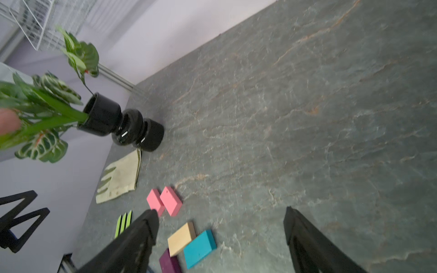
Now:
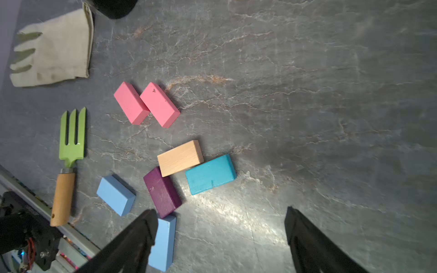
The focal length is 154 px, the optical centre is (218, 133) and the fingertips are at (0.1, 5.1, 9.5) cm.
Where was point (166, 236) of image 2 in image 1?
out of view
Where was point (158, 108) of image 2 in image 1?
[169, 203]
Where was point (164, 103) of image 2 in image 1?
[172, 199]
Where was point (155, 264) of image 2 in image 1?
out of view
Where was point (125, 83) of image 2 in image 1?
[152, 190]
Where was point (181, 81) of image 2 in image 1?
[182, 182]
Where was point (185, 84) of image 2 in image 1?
[184, 183]
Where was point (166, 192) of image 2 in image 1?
[172, 270]
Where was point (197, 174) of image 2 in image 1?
[190, 250]
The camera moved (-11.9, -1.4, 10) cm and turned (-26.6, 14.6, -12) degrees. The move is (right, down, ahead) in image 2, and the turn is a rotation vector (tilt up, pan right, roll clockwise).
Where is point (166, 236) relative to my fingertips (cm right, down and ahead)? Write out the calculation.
Match in image 1: out of view, so can't triangulate
Depth ≈ 19.8 cm
Right of the camera ≈ -6.8 cm
Down from the camera ≈ 12.4 cm
From the fingertips = (right, down, depth) - fingertips = (-6.8, 12.4, 19.8) - (0.1, 5.1, 9.5) = (-6.9, 7.3, 10.3) cm
Between the fingers? no
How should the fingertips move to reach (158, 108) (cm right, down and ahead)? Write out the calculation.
Match in image 1: (169, 203)
Lens distortion: small
Without the rotation = (169, 203) rotated by (26.6, -14.6, 12) degrees = (120, 115)
Parallax in x = 120 - 158 = -38 px
Pixels from centre = 120 - 218 = -98 px
Depth = (focal length * move right - pixels from centre * move ahead) / parallax = (154 * (-11.9) - (-98) * 10) / (-38) = (-1832.6 - (-980)) / (-38) = -852.6 / (-38) = 22.4 cm
Right of the camera ≈ -8.7 cm
Down from the camera ≈ -3.4 cm
From the fingertips = (right, down, depth) - fingertips = (-8.7, -3.4, 22.4) - (0.1, 5.1, 9.5) = (-8.8, -8.5, 12.9) cm
Between the fingers? no
